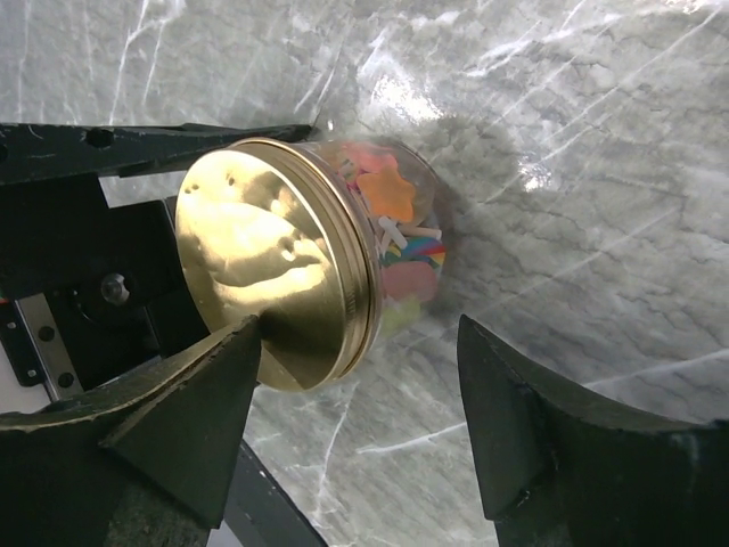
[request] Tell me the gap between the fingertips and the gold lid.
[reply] 40 mm
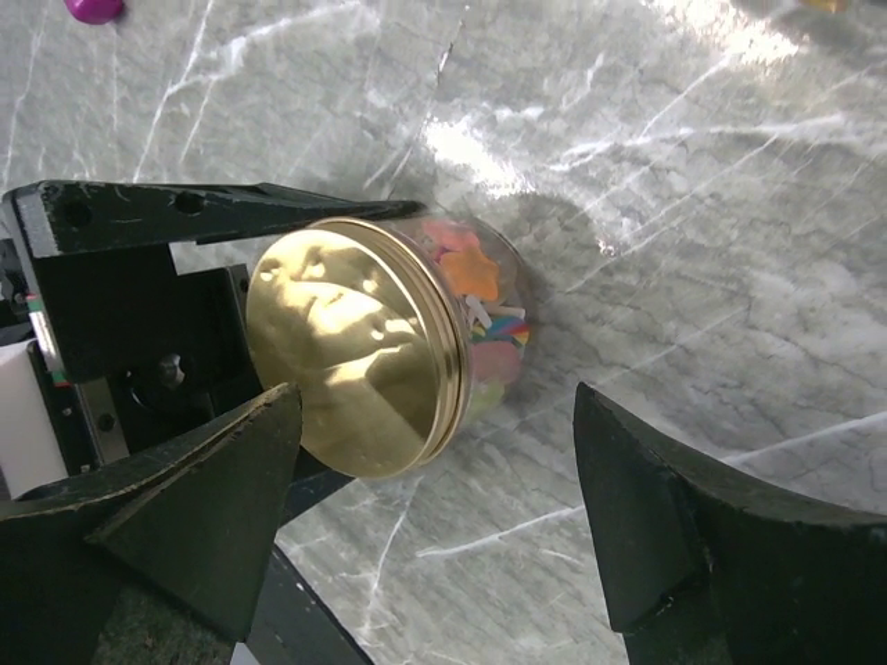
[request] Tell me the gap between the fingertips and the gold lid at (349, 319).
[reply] 35 mm
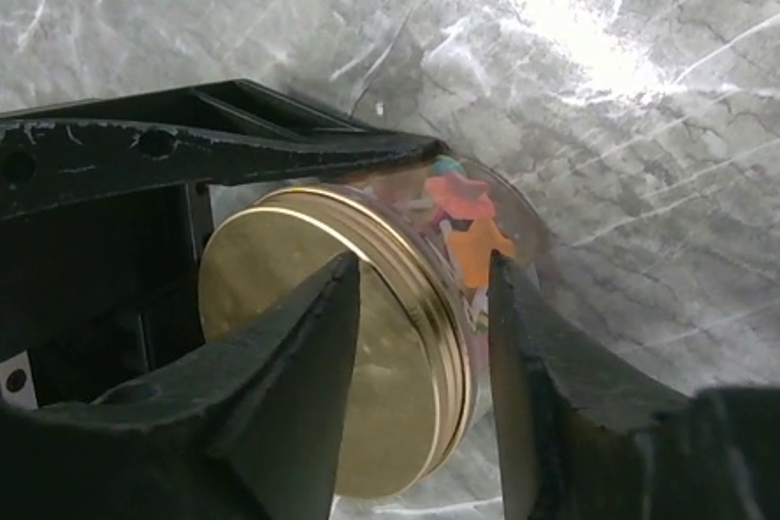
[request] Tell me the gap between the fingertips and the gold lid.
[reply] 34 mm
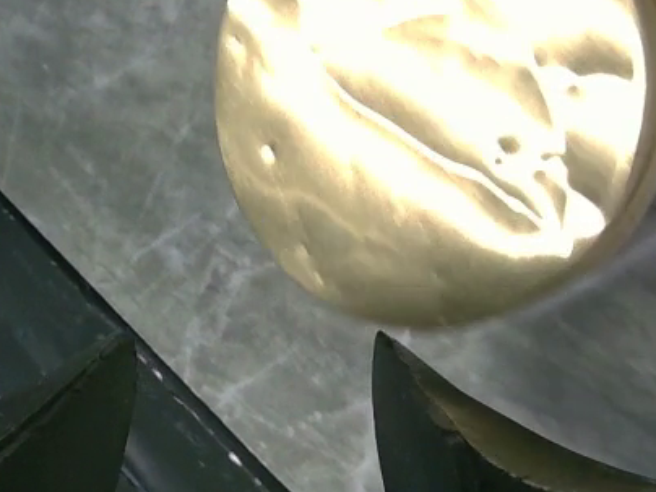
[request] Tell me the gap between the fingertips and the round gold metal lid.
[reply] 76 mm
